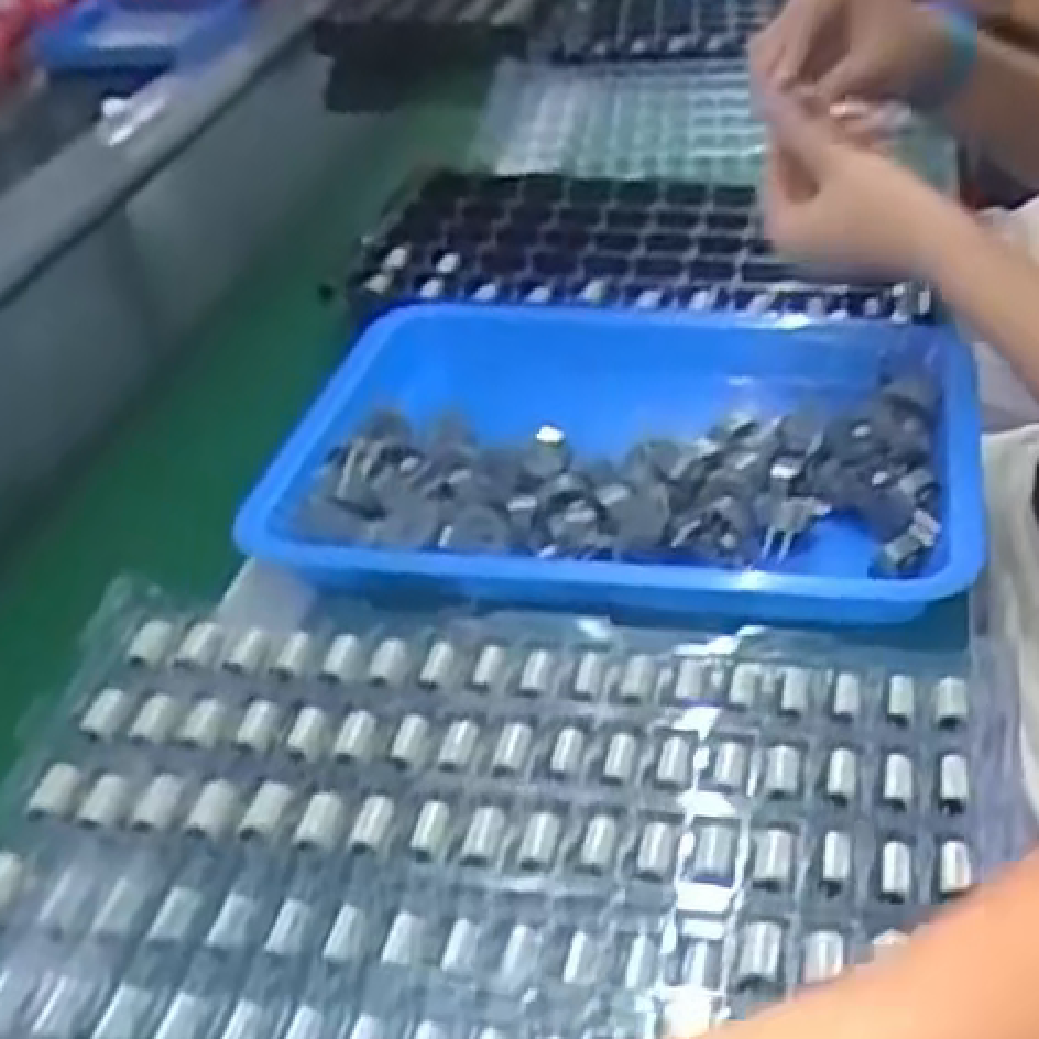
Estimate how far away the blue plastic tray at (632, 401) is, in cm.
72.6
